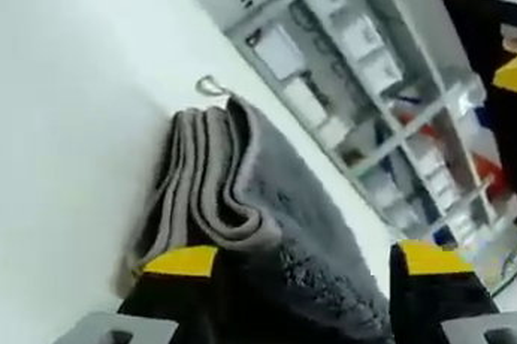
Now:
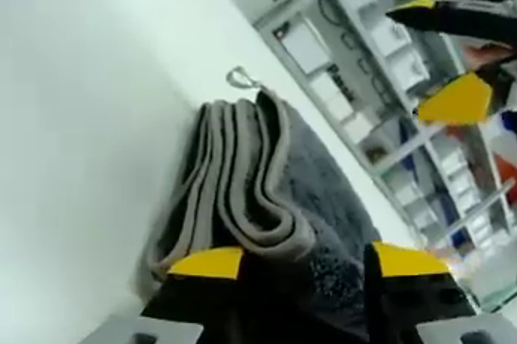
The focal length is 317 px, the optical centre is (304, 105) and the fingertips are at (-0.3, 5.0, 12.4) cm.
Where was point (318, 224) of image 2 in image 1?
[287, 221]
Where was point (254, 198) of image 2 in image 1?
[223, 198]
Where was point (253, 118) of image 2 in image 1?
[223, 125]
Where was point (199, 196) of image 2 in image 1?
[174, 199]
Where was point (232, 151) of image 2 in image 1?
[204, 156]
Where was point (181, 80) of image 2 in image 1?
[154, 89]
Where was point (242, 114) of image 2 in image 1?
[213, 121]
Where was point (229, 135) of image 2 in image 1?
[201, 141]
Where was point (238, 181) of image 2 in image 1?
[210, 184]
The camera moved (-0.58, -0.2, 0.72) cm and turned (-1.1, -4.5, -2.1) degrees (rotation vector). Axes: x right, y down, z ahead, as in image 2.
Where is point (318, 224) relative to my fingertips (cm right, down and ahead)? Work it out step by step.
Match in image 1: (287, 221)
Lens distortion: too large to triangulate
Estimated depth ~ 12.4 cm
Right of the camera ~ 0.6 cm
Down from the camera ~ 4.9 cm
Offset = (right, down, depth) - fingertips = (0.6, 4.9, 12.4) - (-0.3, 5.0, 12.4) = (0.9, -0.1, 0.0) cm
Would the fingertips close on that exact spot? yes
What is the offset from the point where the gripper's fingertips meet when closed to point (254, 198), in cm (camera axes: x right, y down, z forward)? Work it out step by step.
Match in image 1: (223, 198)
Lens distortion: too large to triangulate
Estimated depth ~ 13.9 cm
Right of the camera ~ -2.3 cm
Down from the camera ~ 4.2 cm
Offset = (right, down, depth) - fingertips = (-2.3, 4.2, 13.9) - (-0.3, 5.0, 12.4) = (-2.0, -0.8, 1.5) cm
Would the fingertips close on that exact spot? maybe
